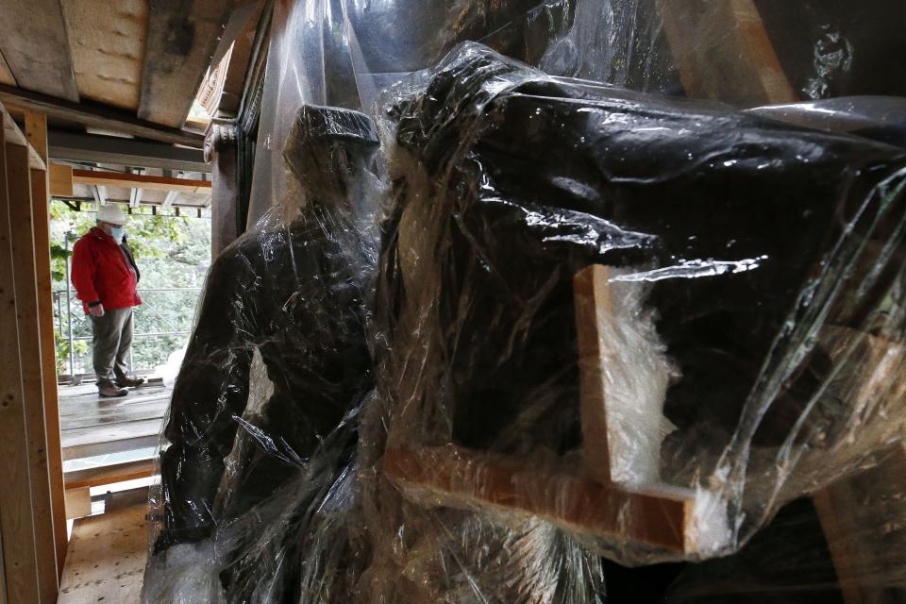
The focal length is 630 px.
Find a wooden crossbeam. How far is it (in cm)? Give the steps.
Location: (564, 480)
Endpoints: (392, 446), (723, 503)
Apparent size = √((723 − 392)² + (503 − 446)²) = 336 px
Actual size ≈ 68.4 cm
Depth = focal length × actual size ÷ apparent size = 630 × 68.4 ÷ 336 = 128.2 cm
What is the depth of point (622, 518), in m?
1.262
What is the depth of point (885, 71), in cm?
149.9
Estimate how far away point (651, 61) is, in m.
1.763
